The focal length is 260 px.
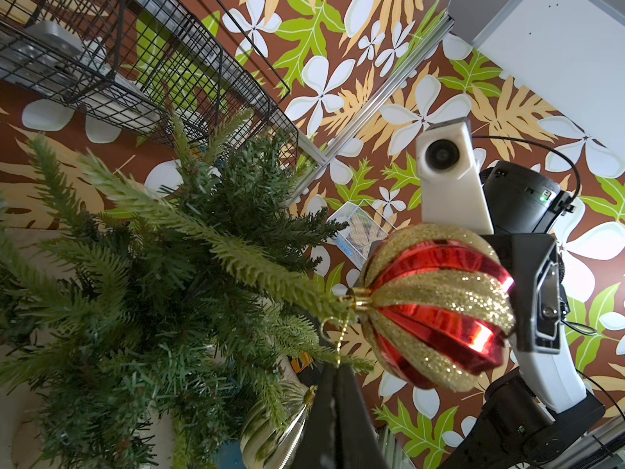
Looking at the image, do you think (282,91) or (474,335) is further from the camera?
(282,91)

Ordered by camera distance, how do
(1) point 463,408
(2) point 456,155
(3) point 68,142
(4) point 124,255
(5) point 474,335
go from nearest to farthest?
(5) point 474,335 → (2) point 456,155 → (4) point 124,255 → (3) point 68,142 → (1) point 463,408

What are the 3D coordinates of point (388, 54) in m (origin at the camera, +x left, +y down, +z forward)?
(-0.220, -0.480, 0.723)

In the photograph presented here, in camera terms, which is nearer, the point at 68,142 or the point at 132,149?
the point at 68,142

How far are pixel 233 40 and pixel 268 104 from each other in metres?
0.120

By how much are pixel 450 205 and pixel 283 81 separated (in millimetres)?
506

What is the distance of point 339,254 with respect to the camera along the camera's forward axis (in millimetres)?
884

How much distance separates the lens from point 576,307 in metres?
0.616

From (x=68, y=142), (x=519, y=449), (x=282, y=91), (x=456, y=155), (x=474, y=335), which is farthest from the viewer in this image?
(x=282, y=91)

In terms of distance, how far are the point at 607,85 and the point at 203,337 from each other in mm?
1040

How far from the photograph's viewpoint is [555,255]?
0.459ft

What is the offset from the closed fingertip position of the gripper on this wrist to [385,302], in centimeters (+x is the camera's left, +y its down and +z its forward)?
(-2.3, -2.2, 1.6)

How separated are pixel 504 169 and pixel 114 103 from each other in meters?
0.369

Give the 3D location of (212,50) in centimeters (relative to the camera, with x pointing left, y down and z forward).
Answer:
(14.7, -25.7, 40.3)

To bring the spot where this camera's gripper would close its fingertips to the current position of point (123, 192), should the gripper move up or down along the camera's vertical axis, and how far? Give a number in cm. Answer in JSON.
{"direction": "up", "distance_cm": 6.7}

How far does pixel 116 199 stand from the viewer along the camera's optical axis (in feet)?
0.410

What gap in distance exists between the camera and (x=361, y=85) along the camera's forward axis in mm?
756

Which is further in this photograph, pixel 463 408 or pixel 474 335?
pixel 463 408

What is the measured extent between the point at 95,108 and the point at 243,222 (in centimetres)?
18.1

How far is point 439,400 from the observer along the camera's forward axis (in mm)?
740

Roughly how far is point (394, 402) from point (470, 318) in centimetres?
85.2

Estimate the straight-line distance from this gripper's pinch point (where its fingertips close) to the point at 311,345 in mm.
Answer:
144

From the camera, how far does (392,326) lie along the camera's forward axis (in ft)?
0.355

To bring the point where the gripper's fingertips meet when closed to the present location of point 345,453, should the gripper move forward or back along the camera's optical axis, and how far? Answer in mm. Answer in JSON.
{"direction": "back", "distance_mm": 36}

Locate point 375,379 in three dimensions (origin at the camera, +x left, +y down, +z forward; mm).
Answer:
(-202, 431, 818)

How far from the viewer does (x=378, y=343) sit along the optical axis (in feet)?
0.382

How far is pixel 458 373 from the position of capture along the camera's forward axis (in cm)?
10.1
